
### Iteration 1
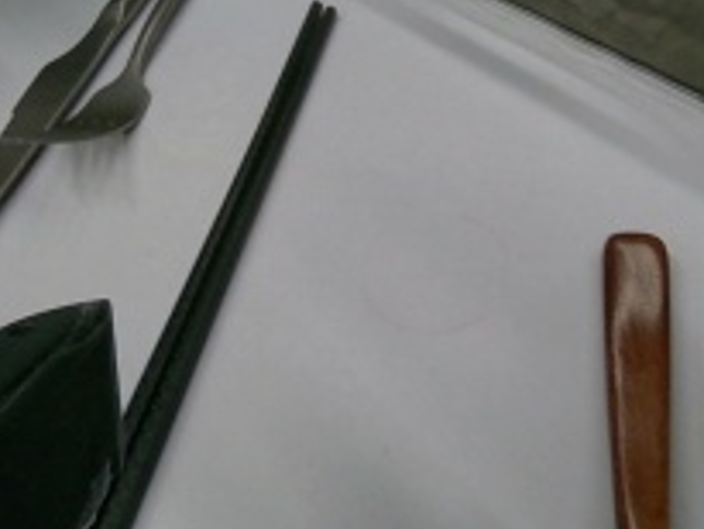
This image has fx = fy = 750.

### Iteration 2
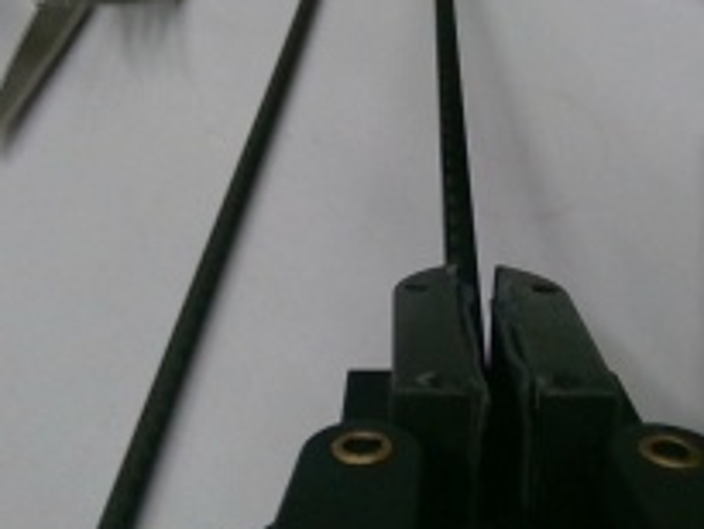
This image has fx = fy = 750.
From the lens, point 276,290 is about 0.173 m away.
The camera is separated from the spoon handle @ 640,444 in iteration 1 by 0.151 m.
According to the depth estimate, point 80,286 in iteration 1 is 0.217 m from the camera.
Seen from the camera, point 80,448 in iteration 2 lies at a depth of 0.164 m.
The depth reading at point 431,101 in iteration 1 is 0.237 m.
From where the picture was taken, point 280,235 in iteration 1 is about 0.215 m away.
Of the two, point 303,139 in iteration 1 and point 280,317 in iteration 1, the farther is point 303,139 in iteration 1.
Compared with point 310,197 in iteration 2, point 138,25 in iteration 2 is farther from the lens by 0.045 m.
